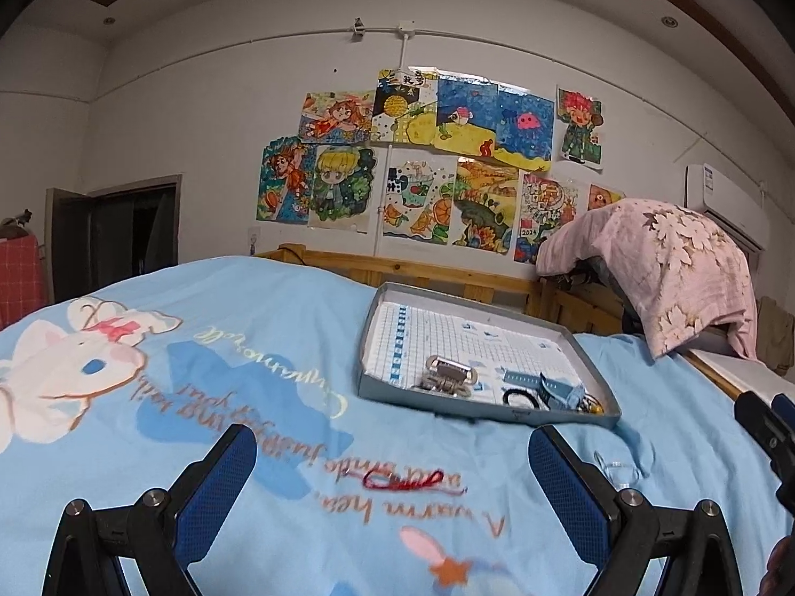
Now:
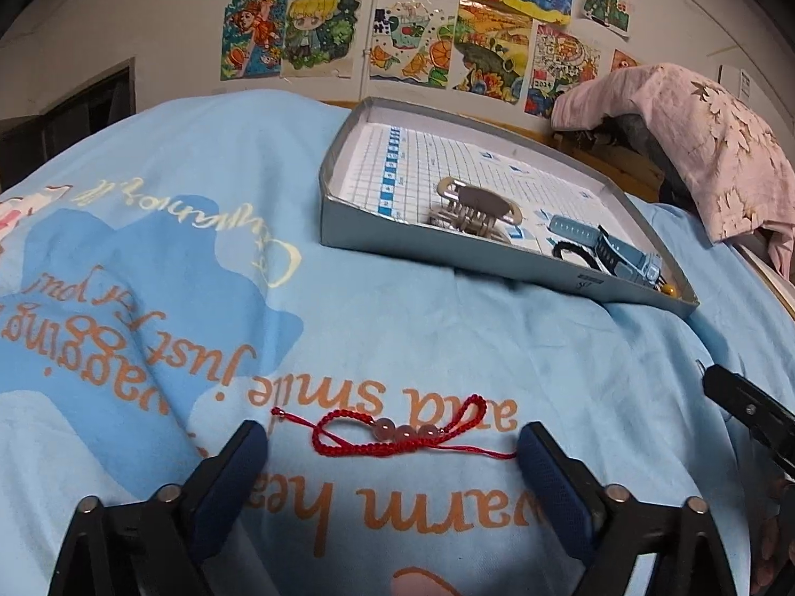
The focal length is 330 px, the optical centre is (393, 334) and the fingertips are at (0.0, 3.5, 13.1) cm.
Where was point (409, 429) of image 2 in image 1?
[407, 481]
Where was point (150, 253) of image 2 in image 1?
[261, 388]
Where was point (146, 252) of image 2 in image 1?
[258, 387]
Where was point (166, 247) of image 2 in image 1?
[269, 387]
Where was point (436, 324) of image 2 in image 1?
[421, 441]
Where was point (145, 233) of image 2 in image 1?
[255, 375]
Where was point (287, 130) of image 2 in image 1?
[332, 312]
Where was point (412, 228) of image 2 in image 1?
[409, 392]
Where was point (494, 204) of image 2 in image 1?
[459, 373]
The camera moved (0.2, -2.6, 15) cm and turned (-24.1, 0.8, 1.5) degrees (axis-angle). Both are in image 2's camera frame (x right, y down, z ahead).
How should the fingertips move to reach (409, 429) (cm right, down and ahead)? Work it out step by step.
Same point in image 1: (407, 481)
Lens distortion: too large to triangulate
Depth by eye ≈ 11.4 cm
Right of the camera = (x − centre x) × depth ÷ focal length = (409 − 393) × 11.4 ÷ 330 = 0.6 cm
Down from the camera = (y − centre y) × depth ÷ focal length = (429 − 334) × 11.4 ÷ 330 = 3.3 cm
Offset = (right, down, depth) − fingertips = (0.6, 3.3, 11.4) − (0.0, 3.5, 13.1) = (0.6, -0.2, -1.7) cm
Between the fingers? yes
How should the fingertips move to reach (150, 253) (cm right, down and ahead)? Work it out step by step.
Same point in image 1: (261, 388)
Lens distortion: too large to triangulate
Depth by eye ≈ 13.7 cm
Right of the camera ≈ -13.0 cm
Down from the camera ≈ -4.3 cm
Offset = (right, down, depth) − fingertips = (-13.0, -4.3, 13.7) − (0.0, 3.5, 13.1) = (-13.0, -7.8, 0.6) cm
Between the fingers? no
